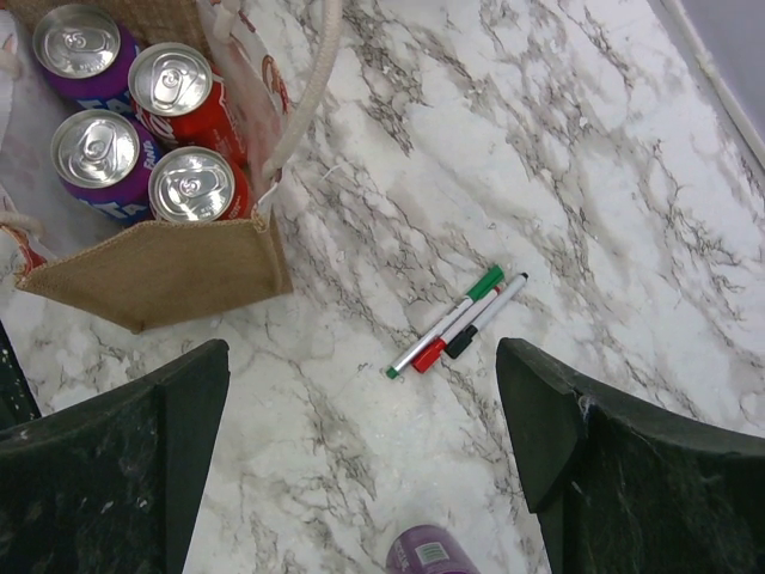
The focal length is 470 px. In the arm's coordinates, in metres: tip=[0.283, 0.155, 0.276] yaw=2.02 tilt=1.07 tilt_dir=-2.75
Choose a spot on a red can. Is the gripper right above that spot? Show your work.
Red can: pixel (182, 107)
Where the gripper would land: (337, 367)
Gap right in the picture ≈ -0.108 m
Gap up in the picture ≈ 0.166 m
Picture right, in the arm's axes = (cos(yaw), sin(yaw)) = (cos(2.02), sin(2.02)) = (-0.434, 0.901)
Picture up, in the arm's axes = (-sin(yaw), cos(yaw)) = (-0.901, -0.434)
Move = gap right × picture right + gap up × picture up = -0.108 × (-0.434, 0.901) + 0.166 × (-0.901, -0.434) = (-0.103, -0.169) m
New position = tip + move = (0.283, 0.155) + (-0.103, -0.169) = (0.180, -0.014) m
Length of the move = √((-0.103)² + (-0.169)²) = 0.198 m
Lined up (within 0.02 m)? 0.198 ≥ 0.02, so no
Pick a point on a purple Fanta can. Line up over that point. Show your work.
Purple Fanta can: pixel (86, 53)
Where the gripper would land: (337, 367)
Gap right in the picture ≈ -0.172 m
Gap up in the picture ≈ 0.201 m
Picture right, in the arm's axes = (cos(yaw), sin(yaw)) = (cos(2.02), sin(2.02)) = (-0.434, 0.901)
Picture up, in the arm's axes = (-sin(yaw), cos(yaw)) = (-0.901, -0.434)
Move = gap right × picture right + gap up × picture up = -0.172 × (-0.434, 0.901) + 0.201 × (-0.901, -0.434) = (-0.106, -0.242) m
New position = tip + move = (0.283, 0.155) + (-0.106, -0.242) = (0.177, -0.087) m
Length of the move = √((-0.106)² + (-0.242)²) = 0.264 m
Lined up already (within 0.02 m)? 0.264 ≥ 0.02, so no
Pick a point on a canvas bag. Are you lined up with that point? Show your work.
Canvas bag: pixel (160, 274)
Where the gripper would land: (337, 367)
Gap right in the picture ≈ -0.119 m
Gap up in the picture ≈ 0.057 m
Picture right, in the arm's axes = (cos(yaw), sin(yaw)) = (cos(2.02), sin(2.02)) = (-0.434, 0.901)
Picture up, in the arm's axes = (-sin(yaw), cos(yaw)) = (-0.901, -0.434)
Move = gap right × picture right + gap up × picture up = -0.119 × (-0.434, 0.901) + 0.057 × (-0.901, -0.434) = (0.000, -0.132) m
New position = tip + move = (0.283, 0.155) + (0.000, -0.132) = (0.283, 0.023) m
Length of the move = √(0.000² + (-0.132)²) = 0.132 m
Lined up (within 0.02 m)? 0.132 ≥ 0.02, so no
